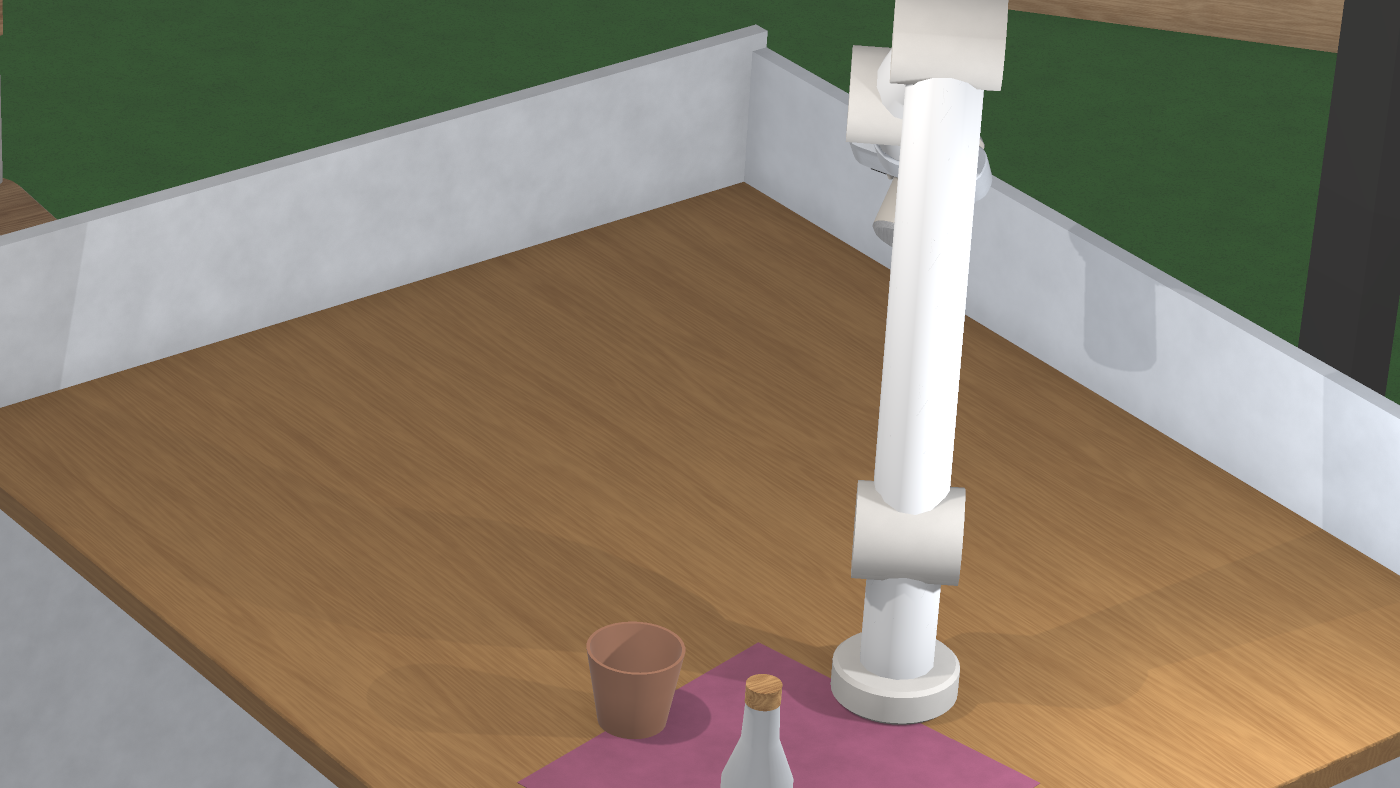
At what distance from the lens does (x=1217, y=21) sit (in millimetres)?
7197

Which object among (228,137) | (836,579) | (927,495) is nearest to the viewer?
(927,495)

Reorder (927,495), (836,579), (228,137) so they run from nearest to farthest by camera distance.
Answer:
(927,495) → (836,579) → (228,137)

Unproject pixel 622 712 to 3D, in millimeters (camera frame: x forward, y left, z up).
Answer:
(4001, 69, -283)

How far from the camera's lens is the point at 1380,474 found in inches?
170.37

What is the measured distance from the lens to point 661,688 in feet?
13.093

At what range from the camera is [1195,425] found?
4.523 metres

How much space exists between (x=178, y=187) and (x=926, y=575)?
97.2cm

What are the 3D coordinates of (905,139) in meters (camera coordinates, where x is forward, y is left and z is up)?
(3.909, -0.178, 0.221)

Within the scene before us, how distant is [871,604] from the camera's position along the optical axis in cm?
404.4

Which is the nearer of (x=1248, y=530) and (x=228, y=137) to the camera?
(x=1248, y=530)

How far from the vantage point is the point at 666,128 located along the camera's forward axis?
4909 mm

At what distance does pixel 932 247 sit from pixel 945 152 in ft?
0.281

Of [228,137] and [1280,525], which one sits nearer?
[1280,525]

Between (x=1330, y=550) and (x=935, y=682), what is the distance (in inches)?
20.50

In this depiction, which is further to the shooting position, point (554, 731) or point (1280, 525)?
point (1280, 525)

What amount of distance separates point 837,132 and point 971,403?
413mm

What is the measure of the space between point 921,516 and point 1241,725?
0.369 meters

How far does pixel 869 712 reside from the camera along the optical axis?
13.317ft

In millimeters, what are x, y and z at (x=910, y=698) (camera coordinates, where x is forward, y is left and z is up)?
(4046, -189, -274)

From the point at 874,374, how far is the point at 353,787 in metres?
0.917

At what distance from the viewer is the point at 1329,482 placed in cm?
438.8

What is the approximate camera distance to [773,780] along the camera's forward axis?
370.1 cm
